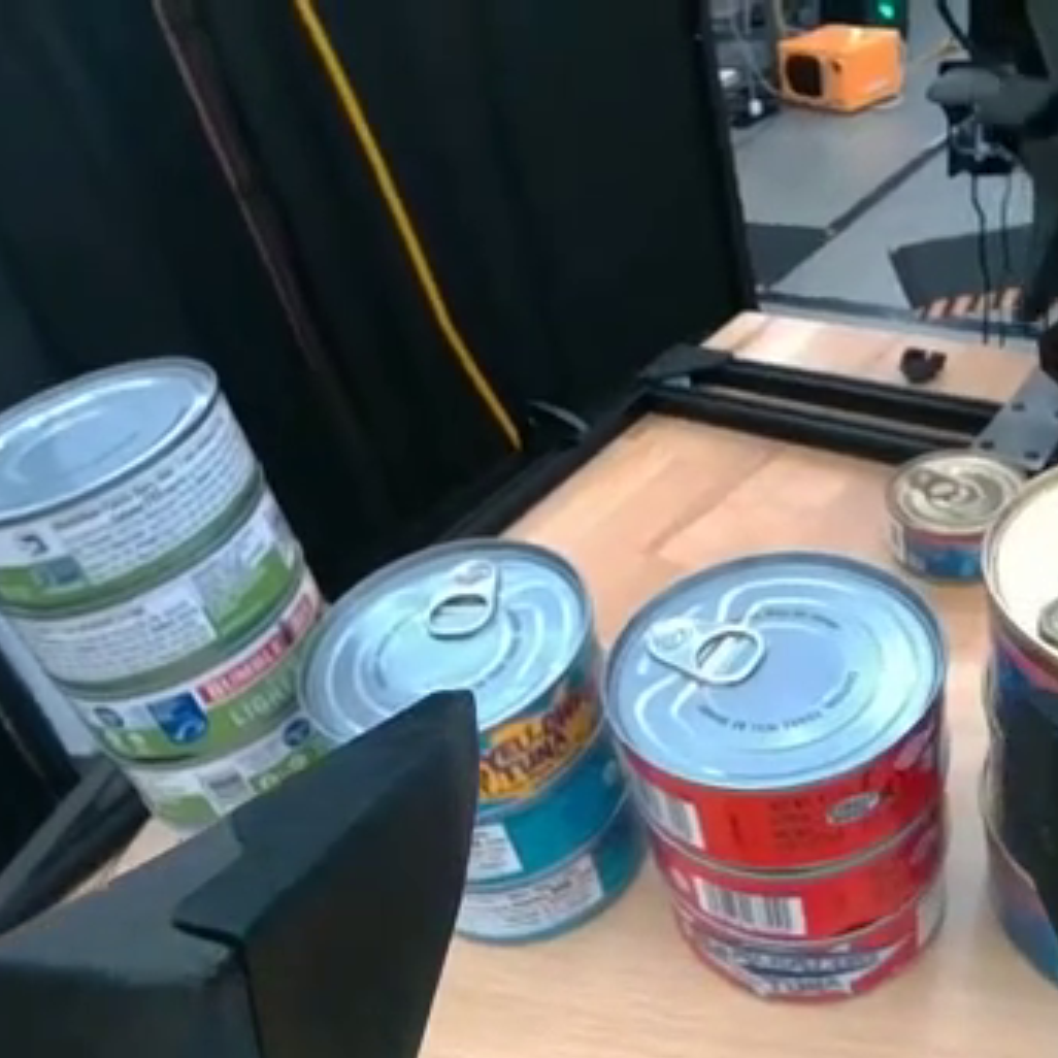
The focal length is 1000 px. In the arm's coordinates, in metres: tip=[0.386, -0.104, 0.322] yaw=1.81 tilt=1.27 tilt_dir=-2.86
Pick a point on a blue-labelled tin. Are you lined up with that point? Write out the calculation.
Blue-labelled tin: at (527, 911)
Spot straight below the gripper: below the image
Gap right in the image ≈ -0.069 m
Gap up in the image ≈ 0.102 m
Image right, in the arm's axes = (cos(yaw), sin(yaw)) = (cos(1.81), sin(1.81)) = (-0.237, 0.972)
Image up, in the arm's axes = (-sin(yaw), cos(yaw)) = (-0.972, -0.237)
Move = gap right × image right + gap up × image up = -0.069 × (-0.237, 0.972) + 0.102 × (-0.972, -0.237) = (-0.083, -0.091) m
Goal = tip + move = (0.386, -0.104) + (-0.083, -0.091) = (0.303, -0.195) m
Distance to move = √((-0.083)² + (-0.091)²) = 0.123 m
Lined up (within 0.02 m)? 0.123 ≥ 0.02, so no
